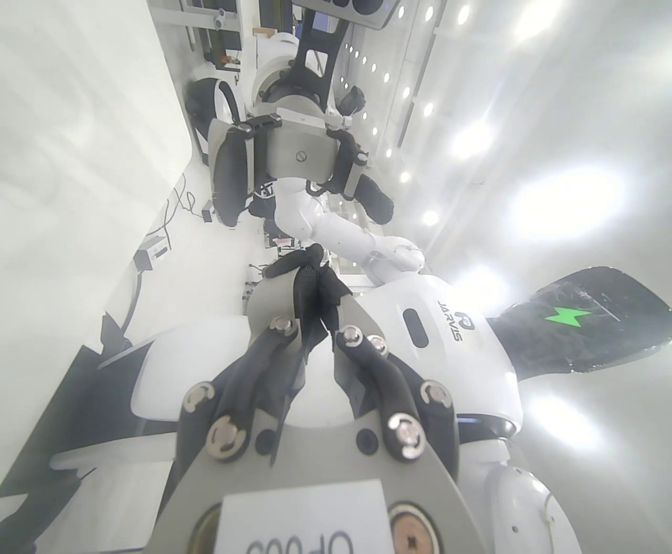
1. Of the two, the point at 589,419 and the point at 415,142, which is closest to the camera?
I'd say the point at 589,419.
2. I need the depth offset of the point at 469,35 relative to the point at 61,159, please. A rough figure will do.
5.2 meters behind.
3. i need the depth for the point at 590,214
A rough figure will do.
4.4 meters.
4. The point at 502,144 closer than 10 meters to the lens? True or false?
True
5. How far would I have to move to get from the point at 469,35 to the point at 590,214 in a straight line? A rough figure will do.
My estimate is 4.8 meters.
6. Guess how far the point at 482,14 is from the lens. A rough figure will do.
Estimated at 5.1 meters.
